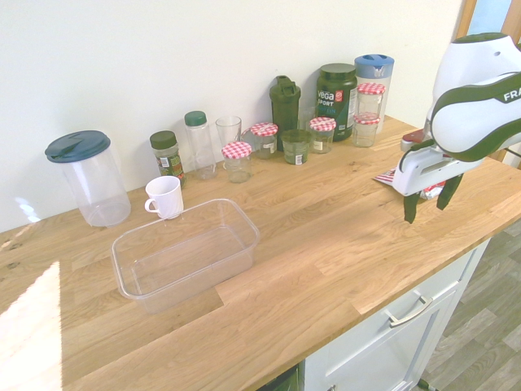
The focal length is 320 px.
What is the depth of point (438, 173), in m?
0.588
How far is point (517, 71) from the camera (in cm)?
42.8
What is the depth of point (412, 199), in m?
0.618
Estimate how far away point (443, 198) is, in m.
0.675
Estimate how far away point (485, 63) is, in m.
0.452
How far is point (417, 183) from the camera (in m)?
0.579
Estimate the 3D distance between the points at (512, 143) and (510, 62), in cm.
11.5
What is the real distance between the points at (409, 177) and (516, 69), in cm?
20.7
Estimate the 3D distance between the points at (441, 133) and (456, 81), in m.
0.113
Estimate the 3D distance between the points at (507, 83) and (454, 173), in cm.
28.1
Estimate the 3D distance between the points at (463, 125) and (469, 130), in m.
0.010
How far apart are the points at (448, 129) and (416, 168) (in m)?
0.143
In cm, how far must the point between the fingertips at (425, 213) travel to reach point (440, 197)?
4.7
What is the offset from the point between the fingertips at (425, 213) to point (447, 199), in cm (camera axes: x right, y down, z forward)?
3.8, -3.0, -1.5
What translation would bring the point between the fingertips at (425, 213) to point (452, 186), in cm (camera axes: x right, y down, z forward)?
3.5, -5.6, -3.7
